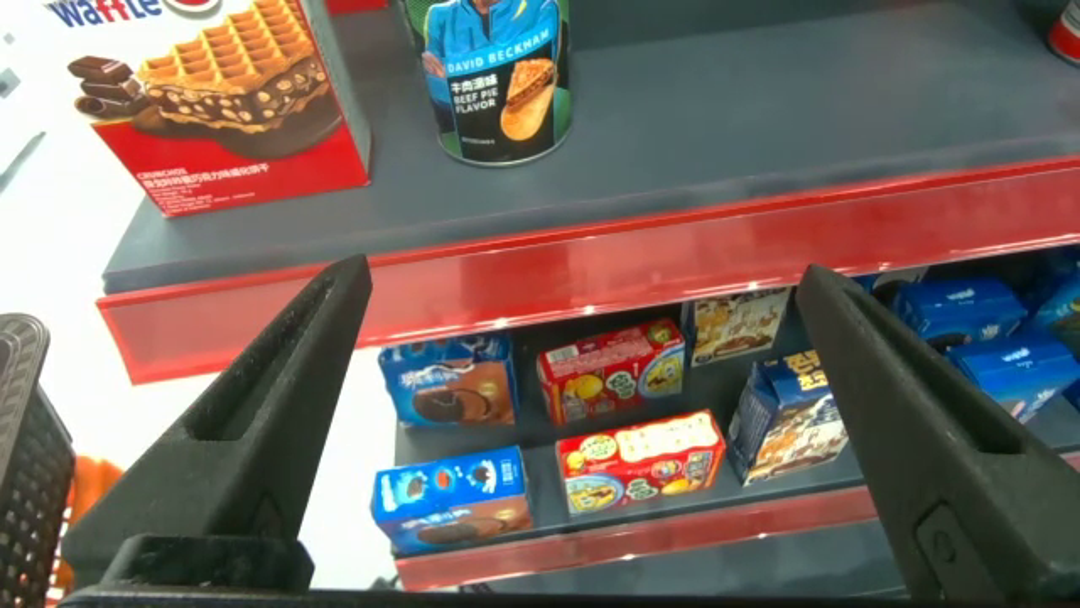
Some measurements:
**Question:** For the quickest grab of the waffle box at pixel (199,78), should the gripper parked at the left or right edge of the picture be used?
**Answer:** left

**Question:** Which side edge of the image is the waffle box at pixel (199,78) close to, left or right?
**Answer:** left

